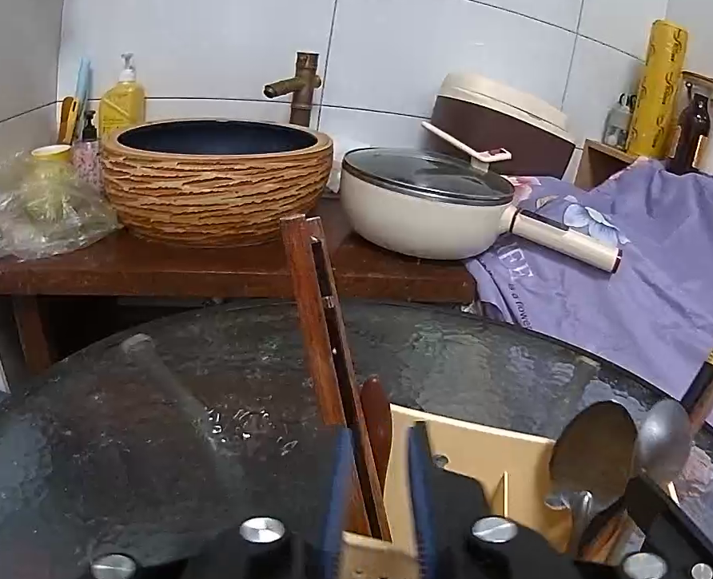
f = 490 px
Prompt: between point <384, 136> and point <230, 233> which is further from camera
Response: point <384, 136>

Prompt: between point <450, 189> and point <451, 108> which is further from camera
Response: point <451, 108>

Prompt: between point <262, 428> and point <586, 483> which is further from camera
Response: point <262, 428>

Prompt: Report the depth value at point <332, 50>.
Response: 96.5 cm

